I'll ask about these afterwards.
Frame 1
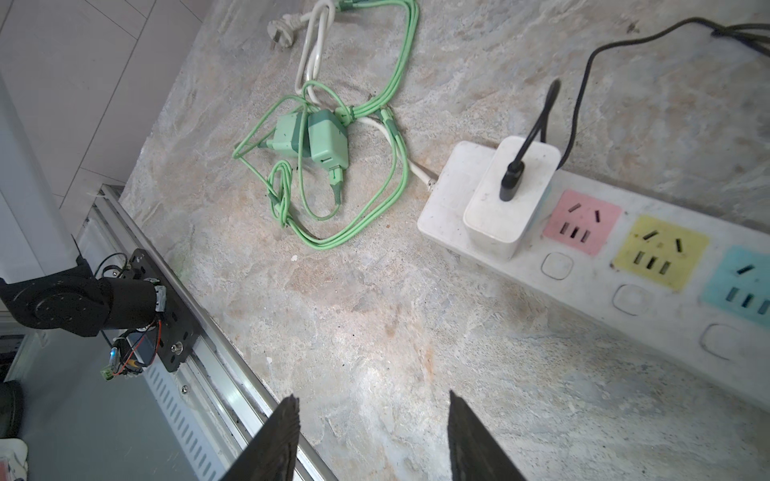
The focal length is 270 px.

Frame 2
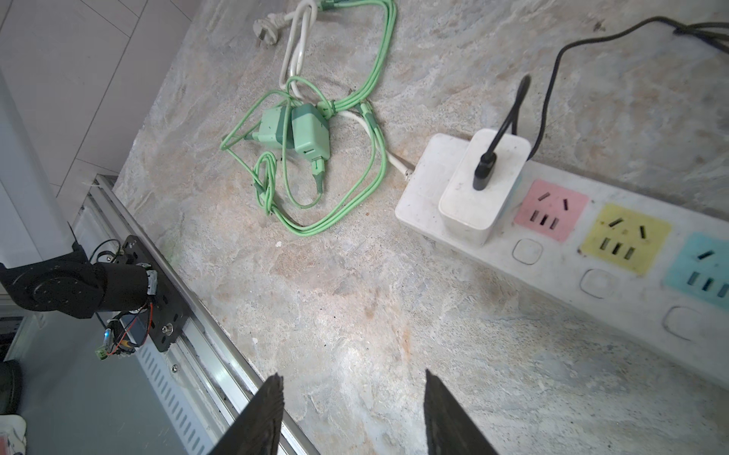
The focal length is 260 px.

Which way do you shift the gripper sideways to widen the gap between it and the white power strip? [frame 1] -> left
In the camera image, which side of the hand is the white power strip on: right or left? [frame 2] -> right
